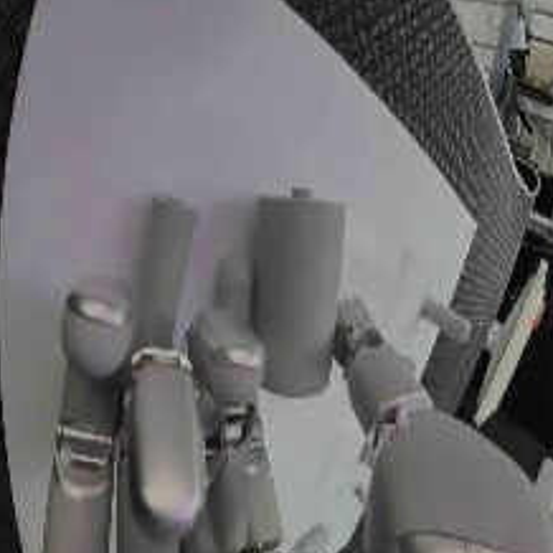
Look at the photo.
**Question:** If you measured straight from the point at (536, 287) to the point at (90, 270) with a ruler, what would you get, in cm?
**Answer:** 149.1 cm

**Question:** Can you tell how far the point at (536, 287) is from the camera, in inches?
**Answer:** 44.1 in

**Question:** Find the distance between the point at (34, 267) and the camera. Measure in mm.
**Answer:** 85 mm

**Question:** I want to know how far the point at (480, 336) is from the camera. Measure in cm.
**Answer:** 56.5 cm

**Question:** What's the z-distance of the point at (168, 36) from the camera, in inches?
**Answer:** 3.7 in

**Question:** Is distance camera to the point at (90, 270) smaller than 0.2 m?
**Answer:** Yep

